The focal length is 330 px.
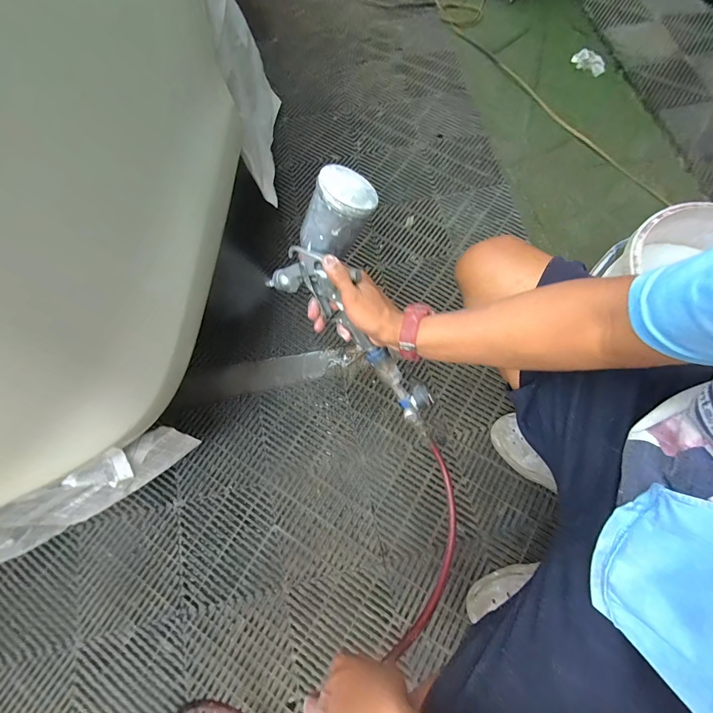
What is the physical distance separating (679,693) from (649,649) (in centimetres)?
3.0

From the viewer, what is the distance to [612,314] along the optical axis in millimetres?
316

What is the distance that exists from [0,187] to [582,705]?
3.225 ft

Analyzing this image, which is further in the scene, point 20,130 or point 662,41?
point 662,41

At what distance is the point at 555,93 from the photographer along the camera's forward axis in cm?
105.0

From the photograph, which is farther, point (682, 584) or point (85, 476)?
point (85, 476)

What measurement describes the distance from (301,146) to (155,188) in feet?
1.820

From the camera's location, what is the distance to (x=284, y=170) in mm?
990

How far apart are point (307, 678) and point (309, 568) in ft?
0.555

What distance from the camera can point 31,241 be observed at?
564 mm

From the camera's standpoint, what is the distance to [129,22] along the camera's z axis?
1.638 feet

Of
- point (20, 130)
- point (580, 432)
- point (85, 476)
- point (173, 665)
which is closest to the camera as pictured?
point (580, 432)

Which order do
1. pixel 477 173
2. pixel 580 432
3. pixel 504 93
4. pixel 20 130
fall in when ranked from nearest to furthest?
pixel 580 432
pixel 20 130
pixel 477 173
pixel 504 93

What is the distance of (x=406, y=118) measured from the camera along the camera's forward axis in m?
1.052

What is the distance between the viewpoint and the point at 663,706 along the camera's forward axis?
0.283m

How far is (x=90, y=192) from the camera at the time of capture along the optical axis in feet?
1.968

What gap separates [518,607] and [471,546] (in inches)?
12.68

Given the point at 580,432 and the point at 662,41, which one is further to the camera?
the point at 662,41

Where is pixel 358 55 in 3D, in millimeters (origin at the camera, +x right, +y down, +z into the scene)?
(8, -1039, 1147)

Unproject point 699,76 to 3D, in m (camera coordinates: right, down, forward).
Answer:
(1.044, -0.851, 1.012)

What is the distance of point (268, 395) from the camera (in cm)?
78.2

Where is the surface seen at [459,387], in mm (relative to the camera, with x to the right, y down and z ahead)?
(235, 70, 759)

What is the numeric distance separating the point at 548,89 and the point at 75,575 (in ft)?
5.886
